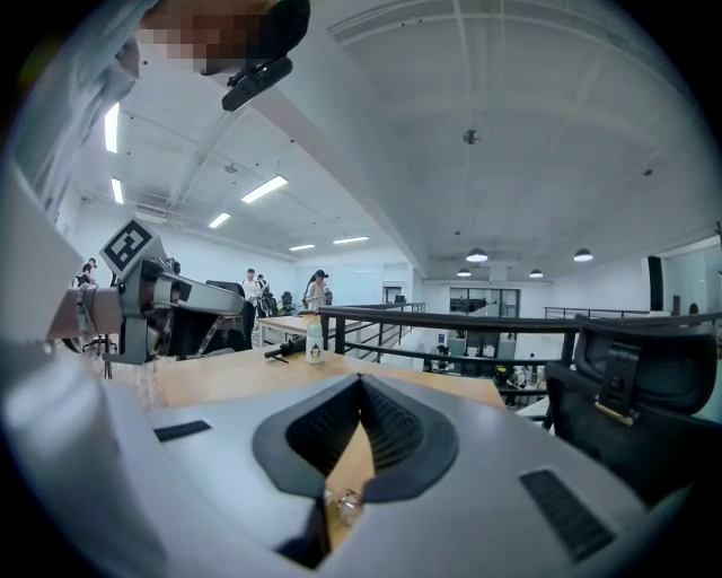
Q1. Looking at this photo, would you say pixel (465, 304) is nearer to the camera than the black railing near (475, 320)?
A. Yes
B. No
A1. B. No

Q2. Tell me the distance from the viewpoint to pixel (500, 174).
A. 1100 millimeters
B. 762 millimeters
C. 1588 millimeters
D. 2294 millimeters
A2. D. 2294 millimeters

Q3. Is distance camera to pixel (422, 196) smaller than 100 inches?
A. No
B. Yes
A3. A. No

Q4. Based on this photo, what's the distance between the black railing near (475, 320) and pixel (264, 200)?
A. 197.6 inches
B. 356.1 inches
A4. A. 197.6 inches

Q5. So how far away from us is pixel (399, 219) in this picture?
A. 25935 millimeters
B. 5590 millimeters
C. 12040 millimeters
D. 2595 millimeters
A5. D. 2595 millimeters

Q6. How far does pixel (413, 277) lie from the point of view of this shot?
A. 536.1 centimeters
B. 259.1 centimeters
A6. A. 536.1 centimeters

